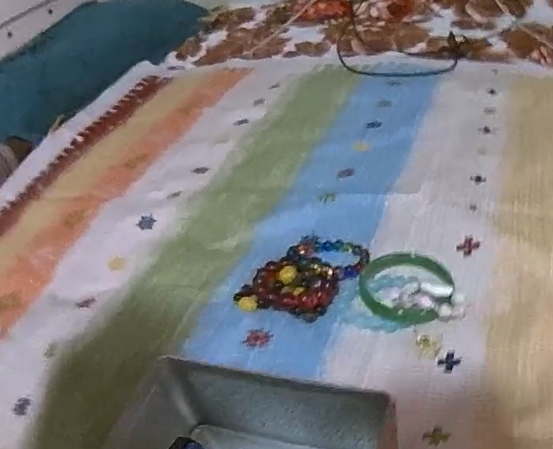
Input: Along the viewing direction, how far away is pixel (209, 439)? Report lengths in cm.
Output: About 29.1 centimeters from the camera.
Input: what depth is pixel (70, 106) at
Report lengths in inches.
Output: Maybe 33.8 inches.
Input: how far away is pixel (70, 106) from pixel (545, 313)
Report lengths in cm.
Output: It comes to 86.8 centimeters.
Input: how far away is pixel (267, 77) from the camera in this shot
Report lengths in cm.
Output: Roughly 81.5 centimeters from the viewpoint.
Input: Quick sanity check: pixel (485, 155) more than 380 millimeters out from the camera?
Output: Yep.
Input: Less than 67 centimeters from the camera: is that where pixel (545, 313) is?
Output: Yep.
